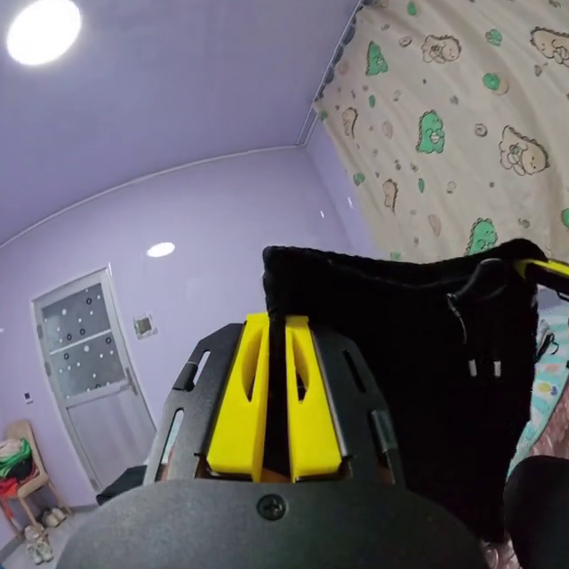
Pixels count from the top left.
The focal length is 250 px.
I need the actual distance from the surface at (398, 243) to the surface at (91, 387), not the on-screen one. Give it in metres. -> 2.99 m
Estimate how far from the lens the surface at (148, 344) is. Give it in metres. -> 1.99 m
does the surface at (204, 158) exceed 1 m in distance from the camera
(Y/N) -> Y
